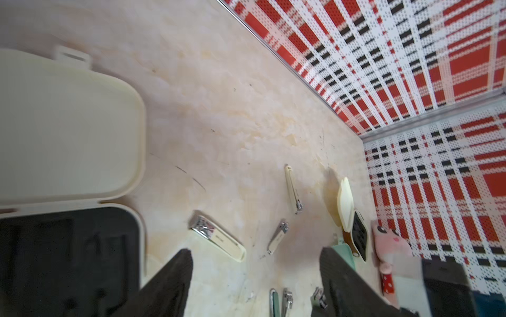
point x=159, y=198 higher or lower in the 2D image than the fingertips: Higher.
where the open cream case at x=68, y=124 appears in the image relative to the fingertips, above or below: Above.
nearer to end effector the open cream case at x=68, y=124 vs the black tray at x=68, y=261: The black tray.
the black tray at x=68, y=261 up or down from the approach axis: Down.
